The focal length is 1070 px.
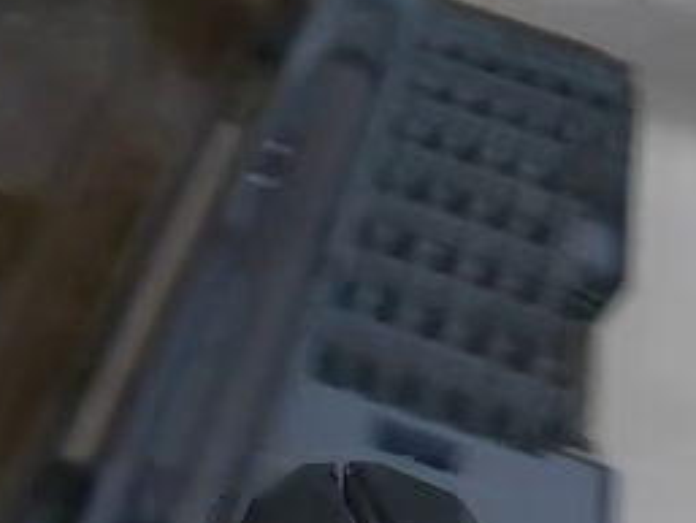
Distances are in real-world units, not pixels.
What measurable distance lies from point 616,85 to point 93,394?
0.484 ft

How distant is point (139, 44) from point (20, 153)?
4.3 cm

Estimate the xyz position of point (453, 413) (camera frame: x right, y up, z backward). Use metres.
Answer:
(0.017, -0.024, -0.171)

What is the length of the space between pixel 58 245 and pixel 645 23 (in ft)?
0.59

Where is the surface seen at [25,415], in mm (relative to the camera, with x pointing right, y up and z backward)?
(-49, -23, -158)

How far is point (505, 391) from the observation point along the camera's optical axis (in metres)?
0.18

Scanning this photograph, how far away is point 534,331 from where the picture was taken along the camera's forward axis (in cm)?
18.8

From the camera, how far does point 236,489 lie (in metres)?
0.15

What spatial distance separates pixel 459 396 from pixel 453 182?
5.0cm

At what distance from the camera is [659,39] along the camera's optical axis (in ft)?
0.96

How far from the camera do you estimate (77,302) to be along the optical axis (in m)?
0.18

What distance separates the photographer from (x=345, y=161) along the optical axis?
0.20 m

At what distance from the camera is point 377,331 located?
7.01 inches

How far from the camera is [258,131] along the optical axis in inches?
8.09

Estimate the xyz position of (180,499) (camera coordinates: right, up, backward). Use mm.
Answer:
(-23, -33, -143)

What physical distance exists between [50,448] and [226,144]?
0.08 m

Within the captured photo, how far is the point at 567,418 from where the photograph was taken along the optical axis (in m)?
0.18

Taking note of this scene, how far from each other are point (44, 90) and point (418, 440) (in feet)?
0.34
